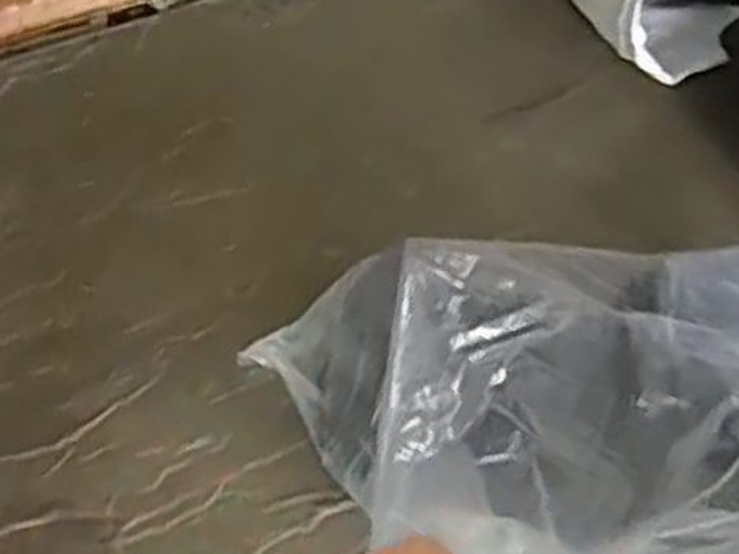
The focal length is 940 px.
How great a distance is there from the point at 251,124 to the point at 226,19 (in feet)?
0.313

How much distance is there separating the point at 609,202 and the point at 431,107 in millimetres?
148

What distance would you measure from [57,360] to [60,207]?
11.2 centimetres

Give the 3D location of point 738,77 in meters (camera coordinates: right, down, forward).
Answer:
(0.280, -0.164, 0.851)

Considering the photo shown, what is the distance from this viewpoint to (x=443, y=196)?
746 mm

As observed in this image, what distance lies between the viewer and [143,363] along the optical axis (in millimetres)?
607

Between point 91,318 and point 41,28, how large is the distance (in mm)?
250

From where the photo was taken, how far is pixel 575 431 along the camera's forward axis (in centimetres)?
49.4

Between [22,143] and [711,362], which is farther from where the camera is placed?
[22,143]

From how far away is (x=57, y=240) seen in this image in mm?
620

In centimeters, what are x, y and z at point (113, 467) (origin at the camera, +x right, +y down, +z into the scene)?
(-15.5, 11.7, 57.0)

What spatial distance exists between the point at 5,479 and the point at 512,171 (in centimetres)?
44.6

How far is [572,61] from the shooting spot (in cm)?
83.6

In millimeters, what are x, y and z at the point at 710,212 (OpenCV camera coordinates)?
(242, -53, 806)

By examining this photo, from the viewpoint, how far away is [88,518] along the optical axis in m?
0.549

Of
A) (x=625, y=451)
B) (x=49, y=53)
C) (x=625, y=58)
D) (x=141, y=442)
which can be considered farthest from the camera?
(x=625, y=58)

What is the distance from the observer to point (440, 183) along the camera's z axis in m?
0.751

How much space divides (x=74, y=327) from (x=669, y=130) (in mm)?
497

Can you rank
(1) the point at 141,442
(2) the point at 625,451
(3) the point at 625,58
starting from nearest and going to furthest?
(2) the point at 625,451 → (1) the point at 141,442 → (3) the point at 625,58

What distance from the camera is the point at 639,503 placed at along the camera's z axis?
488mm

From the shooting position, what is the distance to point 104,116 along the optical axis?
0.666 metres

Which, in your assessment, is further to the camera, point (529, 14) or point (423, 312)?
point (529, 14)
